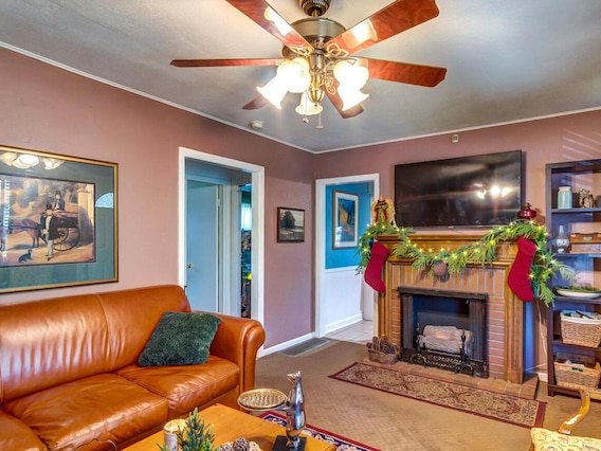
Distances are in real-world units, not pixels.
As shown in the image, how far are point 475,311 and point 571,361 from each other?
860mm

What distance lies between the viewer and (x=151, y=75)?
2621 millimetres

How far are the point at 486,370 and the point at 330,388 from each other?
143 cm

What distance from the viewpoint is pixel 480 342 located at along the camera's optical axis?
11.0 feet

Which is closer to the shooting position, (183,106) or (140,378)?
(140,378)

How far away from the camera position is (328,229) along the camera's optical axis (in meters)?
5.21

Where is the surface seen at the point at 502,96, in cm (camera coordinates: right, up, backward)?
(161, 102, -289)

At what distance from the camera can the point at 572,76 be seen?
2504 mm

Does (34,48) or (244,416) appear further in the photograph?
(34,48)

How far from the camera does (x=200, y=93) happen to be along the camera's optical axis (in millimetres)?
2915

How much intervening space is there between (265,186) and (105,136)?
1731mm

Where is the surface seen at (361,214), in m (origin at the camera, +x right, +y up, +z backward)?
(0.99, 0.18, -5.96)

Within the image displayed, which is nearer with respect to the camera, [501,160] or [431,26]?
[431,26]

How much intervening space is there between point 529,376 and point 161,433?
10.6ft

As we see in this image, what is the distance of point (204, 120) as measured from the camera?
3.44 m

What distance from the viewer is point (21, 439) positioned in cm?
156

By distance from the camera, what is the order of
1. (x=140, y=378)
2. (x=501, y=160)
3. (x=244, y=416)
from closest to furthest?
1. (x=244, y=416)
2. (x=140, y=378)
3. (x=501, y=160)

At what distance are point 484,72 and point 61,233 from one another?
3.02m

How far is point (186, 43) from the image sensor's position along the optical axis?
7.12 ft

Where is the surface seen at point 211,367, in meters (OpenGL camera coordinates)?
(-0.58, -0.93, -2.42)

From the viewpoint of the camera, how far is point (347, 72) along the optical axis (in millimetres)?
1660

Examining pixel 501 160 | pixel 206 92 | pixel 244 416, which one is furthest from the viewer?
pixel 501 160

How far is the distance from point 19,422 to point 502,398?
10.4 feet
